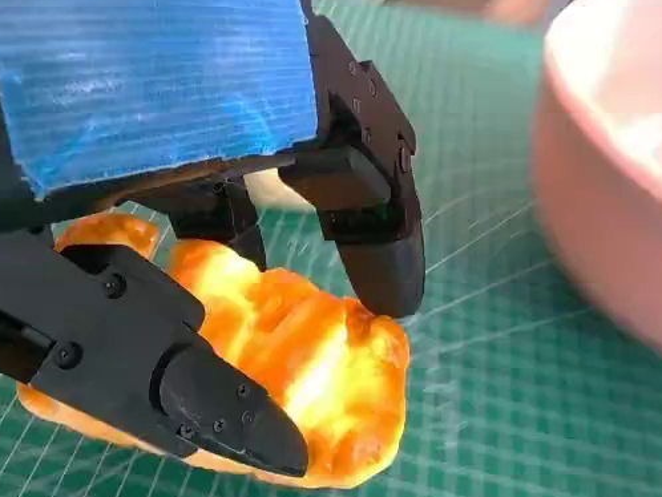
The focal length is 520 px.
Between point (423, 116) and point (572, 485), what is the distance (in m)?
0.219

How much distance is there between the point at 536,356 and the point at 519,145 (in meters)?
0.149

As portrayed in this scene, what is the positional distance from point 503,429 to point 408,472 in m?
0.041

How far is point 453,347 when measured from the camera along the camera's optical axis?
0.713 feet

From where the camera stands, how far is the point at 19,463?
0.550 feet

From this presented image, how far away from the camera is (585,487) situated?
18.6cm

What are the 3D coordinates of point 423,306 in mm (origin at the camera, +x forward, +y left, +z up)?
(229, -40, -25)

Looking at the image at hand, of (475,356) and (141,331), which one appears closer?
(141,331)

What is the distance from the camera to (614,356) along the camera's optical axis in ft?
0.736

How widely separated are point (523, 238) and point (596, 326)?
5.5cm

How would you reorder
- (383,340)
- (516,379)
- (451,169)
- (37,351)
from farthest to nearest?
1. (451,169)
2. (516,379)
3. (383,340)
4. (37,351)

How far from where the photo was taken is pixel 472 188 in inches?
11.27

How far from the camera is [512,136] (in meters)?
0.324

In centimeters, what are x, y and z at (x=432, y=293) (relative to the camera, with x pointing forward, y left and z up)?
(23.5, -4.5, -2.0)

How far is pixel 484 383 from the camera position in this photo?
0.684 feet

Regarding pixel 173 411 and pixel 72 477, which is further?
pixel 72 477

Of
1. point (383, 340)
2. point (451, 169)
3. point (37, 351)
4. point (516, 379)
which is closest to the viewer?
point (37, 351)

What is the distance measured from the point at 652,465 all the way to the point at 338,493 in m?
0.118

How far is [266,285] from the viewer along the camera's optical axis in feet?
0.464

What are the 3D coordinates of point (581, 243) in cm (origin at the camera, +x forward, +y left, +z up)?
(18.9, -9.0, 0.2)

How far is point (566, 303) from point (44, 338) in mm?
225

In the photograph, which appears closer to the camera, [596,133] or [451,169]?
[596,133]

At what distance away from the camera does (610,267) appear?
17.9 cm
